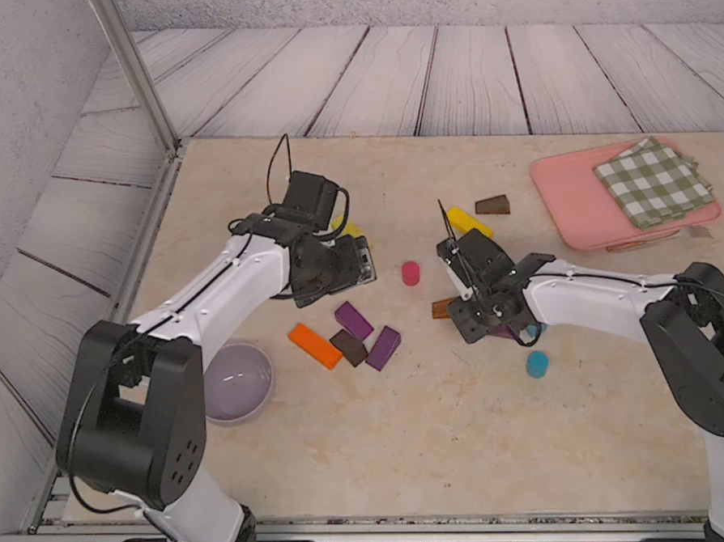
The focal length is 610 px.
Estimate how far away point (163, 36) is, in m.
1.092
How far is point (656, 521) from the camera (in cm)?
81.0
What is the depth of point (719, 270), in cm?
55.4
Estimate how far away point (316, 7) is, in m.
1.057
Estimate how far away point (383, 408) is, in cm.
88.9
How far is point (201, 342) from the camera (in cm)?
49.5
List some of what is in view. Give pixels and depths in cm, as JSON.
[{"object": "purple rectangular block", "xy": [386, 345], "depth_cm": 93.6}, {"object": "purple triangular block", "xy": [351, 319], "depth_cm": 97.3}, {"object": "pink plastic tray", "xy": [617, 196], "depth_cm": 112.5}, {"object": "dark brown triangular block", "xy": [499, 205], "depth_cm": 112.3}, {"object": "orange rectangular block", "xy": [302, 335], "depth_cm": 96.0}, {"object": "green white checkered cloth", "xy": [655, 184], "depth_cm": 113.9}]
